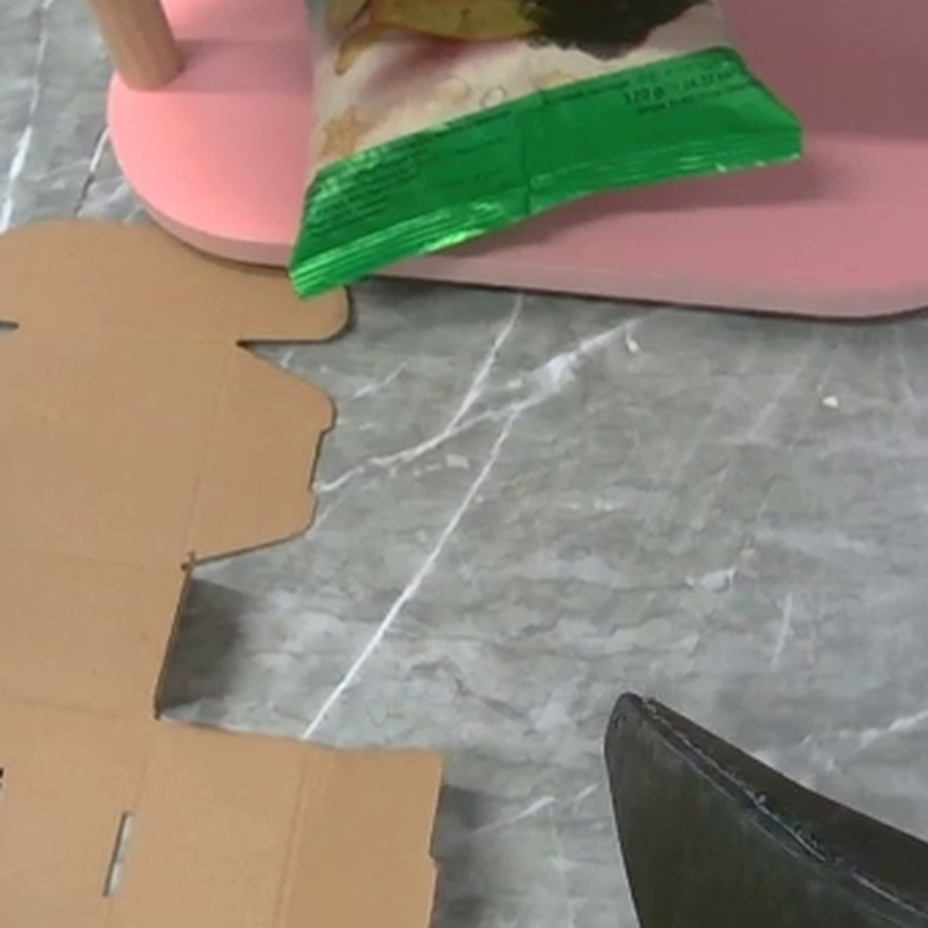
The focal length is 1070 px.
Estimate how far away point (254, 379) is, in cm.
44.4
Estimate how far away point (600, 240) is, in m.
0.406
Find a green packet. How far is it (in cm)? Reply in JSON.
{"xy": [499, 80], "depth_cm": 36.0}
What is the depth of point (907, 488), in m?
0.383
